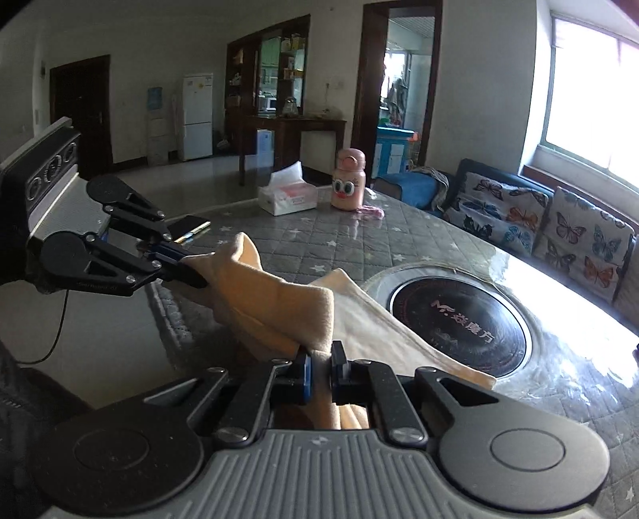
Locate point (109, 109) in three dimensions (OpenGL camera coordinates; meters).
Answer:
(-3.380, 2.631, -3.218)

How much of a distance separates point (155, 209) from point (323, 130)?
280.3 cm

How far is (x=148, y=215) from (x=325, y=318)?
0.699 feet

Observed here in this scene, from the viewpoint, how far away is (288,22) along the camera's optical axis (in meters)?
2.776

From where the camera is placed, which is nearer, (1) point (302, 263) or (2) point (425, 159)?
(1) point (302, 263)

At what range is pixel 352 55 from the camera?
2.345 metres

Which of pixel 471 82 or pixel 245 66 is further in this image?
pixel 245 66

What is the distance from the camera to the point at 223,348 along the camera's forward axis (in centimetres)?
32.9

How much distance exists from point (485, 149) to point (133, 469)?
7.674 feet

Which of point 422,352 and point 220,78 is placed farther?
point 220,78

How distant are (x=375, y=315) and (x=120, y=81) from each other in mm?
5271

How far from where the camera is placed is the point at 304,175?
3.487 meters

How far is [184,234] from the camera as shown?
0.544m

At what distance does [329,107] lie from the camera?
2.834 metres

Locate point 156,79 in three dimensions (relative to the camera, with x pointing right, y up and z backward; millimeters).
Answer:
(-2705, 3198, -3472)

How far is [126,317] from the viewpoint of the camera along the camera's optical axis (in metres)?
0.348

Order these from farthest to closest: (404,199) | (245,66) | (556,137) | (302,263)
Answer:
(245,66)
(556,137)
(404,199)
(302,263)

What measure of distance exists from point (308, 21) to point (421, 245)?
11.672 feet

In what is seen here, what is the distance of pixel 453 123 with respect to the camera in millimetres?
1898

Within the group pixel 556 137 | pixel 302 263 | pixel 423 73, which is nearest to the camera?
pixel 302 263

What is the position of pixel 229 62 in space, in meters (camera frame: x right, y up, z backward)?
(-1.639, 3.754, -4.054)

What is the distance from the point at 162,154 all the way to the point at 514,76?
16.372 ft

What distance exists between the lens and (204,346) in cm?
32.7
